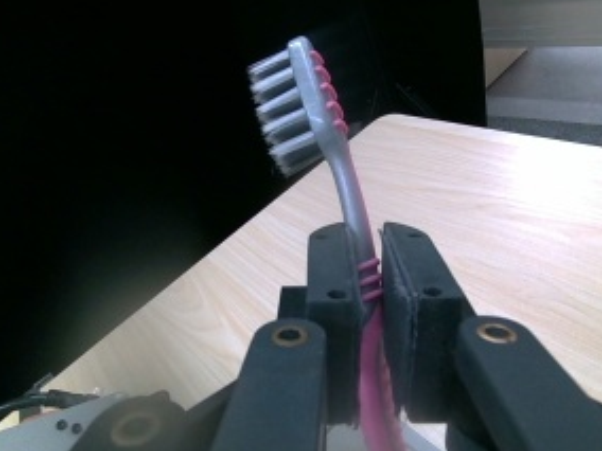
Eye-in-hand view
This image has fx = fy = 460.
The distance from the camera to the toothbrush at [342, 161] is 10.0 cm.
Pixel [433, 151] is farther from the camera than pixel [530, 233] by 14.4 cm.
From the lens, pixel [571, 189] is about 38.8 cm away.
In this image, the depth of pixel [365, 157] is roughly 56.1 cm.
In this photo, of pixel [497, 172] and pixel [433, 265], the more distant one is pixel [497, 172].
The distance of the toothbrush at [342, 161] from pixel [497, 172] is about 39.1 cm.
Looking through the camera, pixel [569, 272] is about 32.8 cm away.
